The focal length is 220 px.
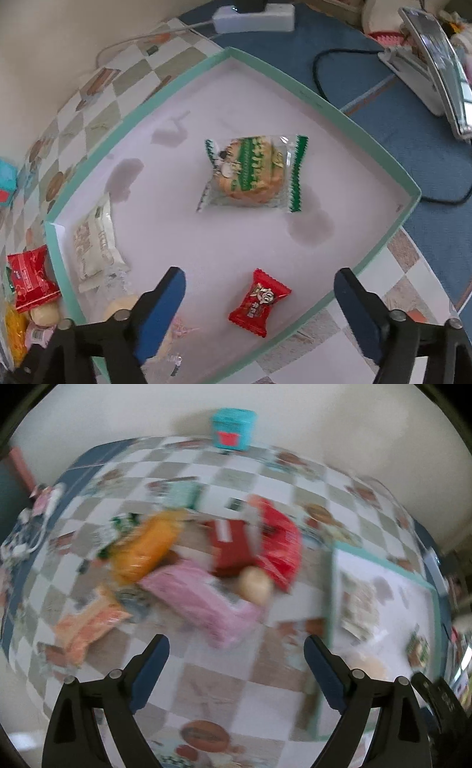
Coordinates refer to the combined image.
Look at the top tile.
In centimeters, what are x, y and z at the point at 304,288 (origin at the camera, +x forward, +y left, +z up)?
(14.2, -4.7, -6.7)

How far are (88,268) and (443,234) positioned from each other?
32.0cm

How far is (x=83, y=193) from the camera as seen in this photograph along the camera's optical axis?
0.215 metres

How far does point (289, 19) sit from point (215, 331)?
36.5 centimetres

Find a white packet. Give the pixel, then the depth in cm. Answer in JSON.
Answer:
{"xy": [96, 239], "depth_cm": 17.2}

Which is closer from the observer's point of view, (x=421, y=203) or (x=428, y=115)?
(x=421, y=203)

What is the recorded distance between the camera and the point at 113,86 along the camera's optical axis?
0.951 ft

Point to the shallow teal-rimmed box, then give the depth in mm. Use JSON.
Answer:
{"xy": [350, 165], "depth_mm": 164}

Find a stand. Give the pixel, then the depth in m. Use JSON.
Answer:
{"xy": [417, 84], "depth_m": 0.174}

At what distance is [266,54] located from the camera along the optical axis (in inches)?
9.28

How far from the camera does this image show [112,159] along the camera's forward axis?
21.8 centimetres

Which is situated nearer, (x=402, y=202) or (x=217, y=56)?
(x=402, y=202)

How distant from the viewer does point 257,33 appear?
259mm

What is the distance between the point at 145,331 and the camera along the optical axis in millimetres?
63

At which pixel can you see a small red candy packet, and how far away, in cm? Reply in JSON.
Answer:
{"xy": [259, 303], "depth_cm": 13.3}

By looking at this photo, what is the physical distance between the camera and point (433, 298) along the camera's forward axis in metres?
0.111

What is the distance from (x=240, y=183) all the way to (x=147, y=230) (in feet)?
0.313

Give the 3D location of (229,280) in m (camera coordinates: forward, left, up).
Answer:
(0.155, 0.006, -0.065)

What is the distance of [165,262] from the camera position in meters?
0.171

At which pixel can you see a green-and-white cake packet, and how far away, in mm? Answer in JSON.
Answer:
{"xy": [254, 171], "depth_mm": 155}

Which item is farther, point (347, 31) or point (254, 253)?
point (347, 31)

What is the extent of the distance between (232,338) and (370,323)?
0.378ft
